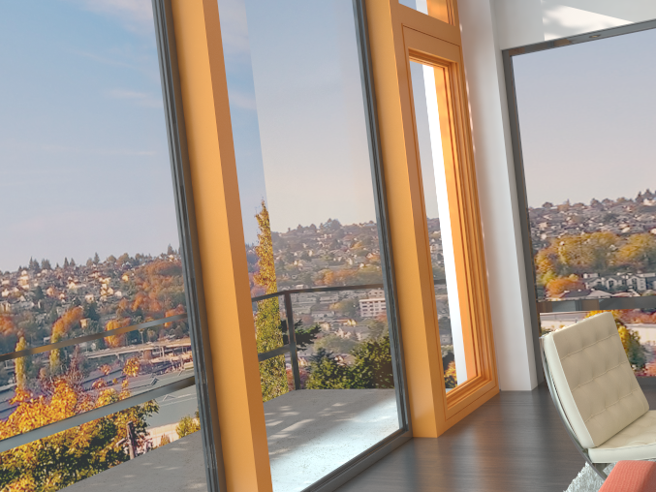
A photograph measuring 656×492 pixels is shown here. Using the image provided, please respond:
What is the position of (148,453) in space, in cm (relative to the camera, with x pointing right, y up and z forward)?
(-71, -82, 340)

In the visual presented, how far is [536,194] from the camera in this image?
6.50 metres

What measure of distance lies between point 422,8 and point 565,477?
134 inches

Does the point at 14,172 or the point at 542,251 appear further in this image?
the point at 542,251

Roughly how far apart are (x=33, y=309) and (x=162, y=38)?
1.34 m

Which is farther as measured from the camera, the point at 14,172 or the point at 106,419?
the point at 106,419

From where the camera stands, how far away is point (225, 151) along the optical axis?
3688 mm

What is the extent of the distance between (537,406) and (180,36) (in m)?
3.64

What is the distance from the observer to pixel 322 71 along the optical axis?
4.90m

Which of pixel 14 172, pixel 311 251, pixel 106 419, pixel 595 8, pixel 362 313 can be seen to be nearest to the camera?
pixel 14 172

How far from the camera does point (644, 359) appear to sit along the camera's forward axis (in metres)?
6.21

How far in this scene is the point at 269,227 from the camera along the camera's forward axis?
4294 millimetres

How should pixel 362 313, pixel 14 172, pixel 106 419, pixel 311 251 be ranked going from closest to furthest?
1. pixel 14 172
2. pixel 106 419
3. pixel 311 251
4. pixel 362 313

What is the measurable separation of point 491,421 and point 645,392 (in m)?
1.18

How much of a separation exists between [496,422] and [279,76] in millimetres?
2682

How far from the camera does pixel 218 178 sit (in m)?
3.66

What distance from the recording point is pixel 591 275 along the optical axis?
634 centimetres

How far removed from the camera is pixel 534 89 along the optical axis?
6445mm

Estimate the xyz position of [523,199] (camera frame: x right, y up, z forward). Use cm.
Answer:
(149, 36, 652)

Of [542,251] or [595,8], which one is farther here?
[542,251]

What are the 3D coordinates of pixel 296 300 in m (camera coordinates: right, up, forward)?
(-0.16, -0.28, 4.46)

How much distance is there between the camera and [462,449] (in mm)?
5054

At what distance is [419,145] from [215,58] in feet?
7.87
